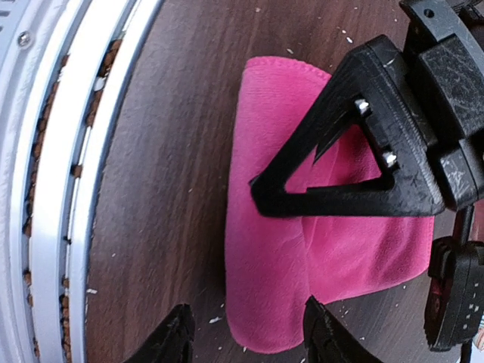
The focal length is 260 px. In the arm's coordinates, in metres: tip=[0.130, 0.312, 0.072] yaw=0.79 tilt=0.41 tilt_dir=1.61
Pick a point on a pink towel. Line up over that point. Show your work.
Pink towel: pixel (281, 261)
Going straight down, the gripper lands at: (231, 280)
Error right in the picture ~ 0.023 m
Error up in the picture ~ 0.011 m
Picture right, in the arm's axes = (cos(yaw), sin(yaw)) = (cos(0.79), sin(0.79)) = (0.704, 0.710)
Picture up, in the arm's axes = (-sin(yaw), cos(yaw)) = (-0.710, 0.704)
Move = error right * picture right + error up * picture up = 0.023 * (0.704, 0.710) + 0.011 * (-0.710, 0.704) = (0.008, 0.024) m
Goal = tip + move = (0.130, 0.312) + (0.008, 0.024) = (0.138, 0.336) m
Length of the move = sqrt(0.008**2 + 0.024**2) = 0.025 m
Lined up before the move (within 0.02 m)? 0.025 >= 0.02, so no
